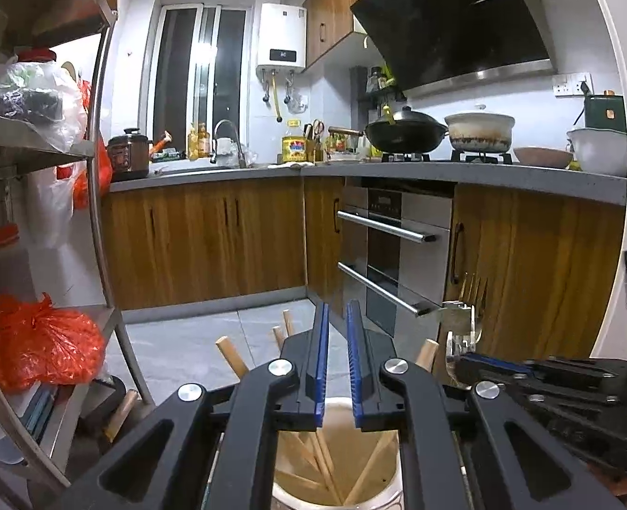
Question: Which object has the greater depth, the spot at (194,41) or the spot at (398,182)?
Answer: The spot at (194,41)

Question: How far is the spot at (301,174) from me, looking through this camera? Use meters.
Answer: Around 1.50m

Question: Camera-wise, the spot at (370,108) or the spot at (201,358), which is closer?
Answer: The spot at (201,358)

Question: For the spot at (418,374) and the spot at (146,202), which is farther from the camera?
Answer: The spot at (146,202)

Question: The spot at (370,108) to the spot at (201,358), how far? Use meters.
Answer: Around 1.73m

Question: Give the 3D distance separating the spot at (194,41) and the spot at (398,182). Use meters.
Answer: Around 1.99m

